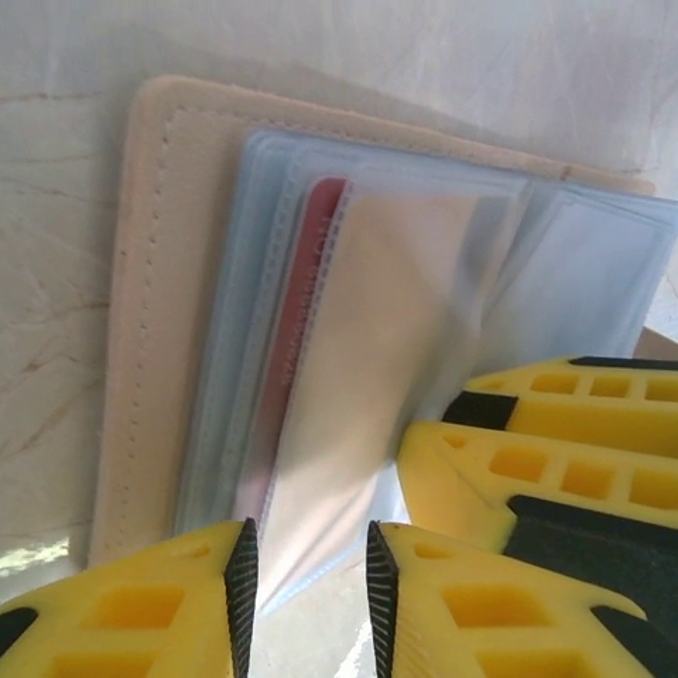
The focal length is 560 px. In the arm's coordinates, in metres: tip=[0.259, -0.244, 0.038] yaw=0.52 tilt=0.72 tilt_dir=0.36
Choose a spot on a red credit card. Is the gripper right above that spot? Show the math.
Red credit card: at (324, 197)
Spot straight below the gripper: (260, 500)
Gap right in the image ≈ 0.015 m
Gap up in the image ≈ 0.054 m
Image right, in the arm's axes = (cos(yaw), sin(yaw)) = (cos(0.52), sin(0.52)) = (0.868, 0.497)
Image up, in the arm's axes = (-sin(yaw), cos(yaw)) = (-0.497, 0.868)
Move = gap right · image right + gap up · image up = 0.015 · (0.868, 0.497) + 0.054 · (-0.497, 0.868) = (-0.014, 0.054) m
New position = tip + move = (0.259, -0.244) + (-0.014, 0.054) = (0.245, -0.190) m
Length of the move = √((-0.014)² + 0.054²) = 0.056 m
Lined up (within 0.02 m)? 0.056 ≥ 0.02, so no
